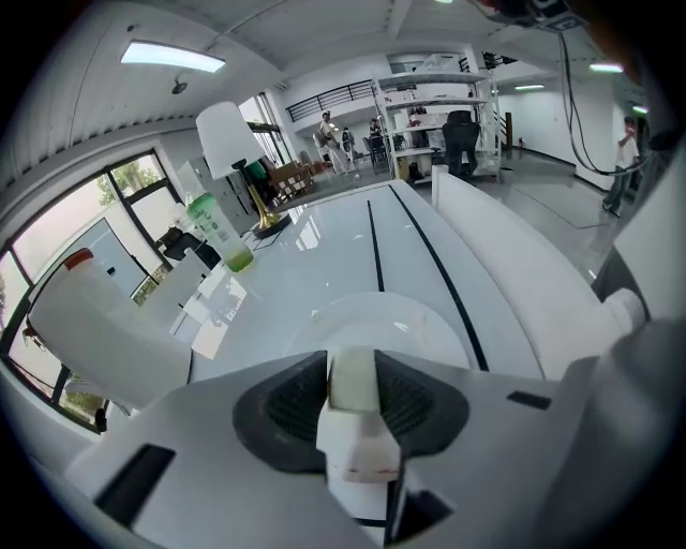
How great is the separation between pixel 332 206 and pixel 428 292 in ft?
1.27

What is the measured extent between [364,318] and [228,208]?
3.29 meters

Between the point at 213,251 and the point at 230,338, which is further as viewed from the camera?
the point at 213,251

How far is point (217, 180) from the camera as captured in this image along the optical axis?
2.11 metres

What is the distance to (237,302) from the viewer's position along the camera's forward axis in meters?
0.25

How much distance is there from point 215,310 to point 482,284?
0.40 m

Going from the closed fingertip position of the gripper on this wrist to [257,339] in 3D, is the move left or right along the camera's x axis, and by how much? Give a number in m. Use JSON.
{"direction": "left", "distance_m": 0.116}

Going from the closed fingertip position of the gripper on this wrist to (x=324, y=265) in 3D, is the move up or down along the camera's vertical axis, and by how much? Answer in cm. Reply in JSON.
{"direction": "up", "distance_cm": 6.7}

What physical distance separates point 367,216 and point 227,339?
33.3 cm

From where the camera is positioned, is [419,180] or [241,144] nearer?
[241,144]

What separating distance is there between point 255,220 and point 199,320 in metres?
3.47

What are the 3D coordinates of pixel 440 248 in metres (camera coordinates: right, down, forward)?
(0.125, -0.034, 0.197)

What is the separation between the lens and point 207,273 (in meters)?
0.57

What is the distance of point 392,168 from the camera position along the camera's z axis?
99.73 inches

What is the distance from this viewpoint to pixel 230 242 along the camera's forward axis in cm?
29.4

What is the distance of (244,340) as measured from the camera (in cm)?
18.1

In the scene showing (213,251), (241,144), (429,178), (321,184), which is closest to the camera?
(241,144)

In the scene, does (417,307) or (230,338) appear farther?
(230,338)

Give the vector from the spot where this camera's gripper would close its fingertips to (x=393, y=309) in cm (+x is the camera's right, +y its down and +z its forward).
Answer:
(3.6, -2.1, 3.3)

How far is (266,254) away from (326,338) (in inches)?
11.04

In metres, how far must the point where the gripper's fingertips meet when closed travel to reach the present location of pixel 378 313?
0.05

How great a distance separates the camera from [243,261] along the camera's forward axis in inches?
12.88

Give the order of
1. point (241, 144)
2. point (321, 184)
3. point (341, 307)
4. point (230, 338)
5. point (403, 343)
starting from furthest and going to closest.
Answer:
point (321, 184)
point (241, 144)
point (230, 338)
point (341, 307)
point (403, 343)

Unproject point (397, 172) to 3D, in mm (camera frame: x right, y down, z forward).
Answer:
(796, -1578, 2216)

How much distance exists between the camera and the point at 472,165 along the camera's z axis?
1535 millimetres

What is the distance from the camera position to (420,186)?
259.3cm

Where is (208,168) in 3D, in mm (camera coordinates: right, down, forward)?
(-2254, -1731, 1916)
